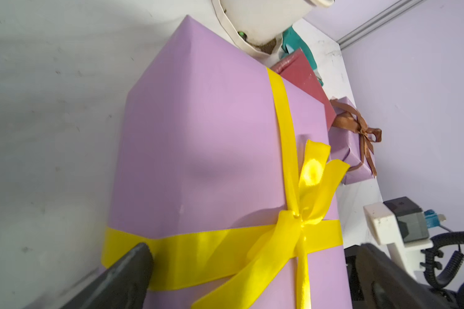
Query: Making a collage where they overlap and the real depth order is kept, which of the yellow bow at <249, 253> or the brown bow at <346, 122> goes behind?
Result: the brown bow
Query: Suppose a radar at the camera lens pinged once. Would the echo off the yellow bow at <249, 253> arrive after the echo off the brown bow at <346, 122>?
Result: no
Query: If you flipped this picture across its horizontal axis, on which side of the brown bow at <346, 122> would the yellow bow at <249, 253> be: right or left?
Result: left
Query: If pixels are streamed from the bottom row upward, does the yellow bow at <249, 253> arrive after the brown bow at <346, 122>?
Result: no
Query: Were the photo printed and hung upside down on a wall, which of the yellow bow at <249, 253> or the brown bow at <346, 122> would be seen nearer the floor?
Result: the brown bow
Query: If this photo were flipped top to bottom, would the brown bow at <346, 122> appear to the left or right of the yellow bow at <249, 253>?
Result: right
